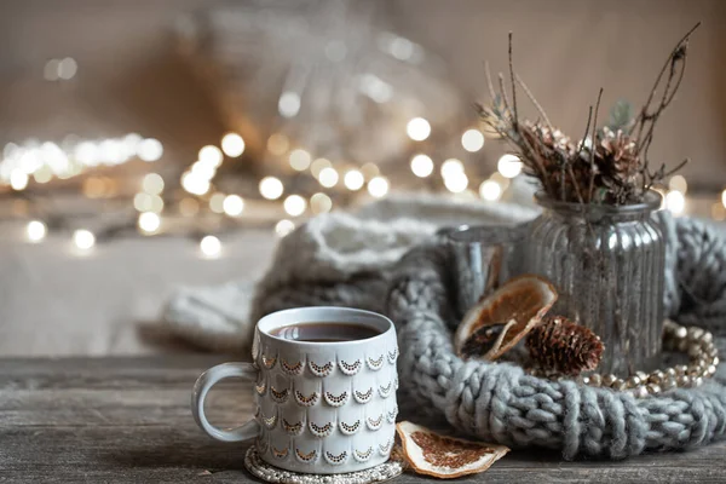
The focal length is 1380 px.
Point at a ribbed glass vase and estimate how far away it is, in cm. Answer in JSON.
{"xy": [605, 274], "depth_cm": 92.6}
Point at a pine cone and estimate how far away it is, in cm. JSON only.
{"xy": [564, 346], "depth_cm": 89.6}
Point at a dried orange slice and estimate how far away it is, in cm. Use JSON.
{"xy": [445, 453], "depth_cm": 85.7}
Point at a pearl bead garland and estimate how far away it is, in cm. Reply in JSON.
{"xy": [664, 376], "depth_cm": 91.2}
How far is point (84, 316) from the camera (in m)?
1.30
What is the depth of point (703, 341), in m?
0.98
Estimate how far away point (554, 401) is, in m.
0.85
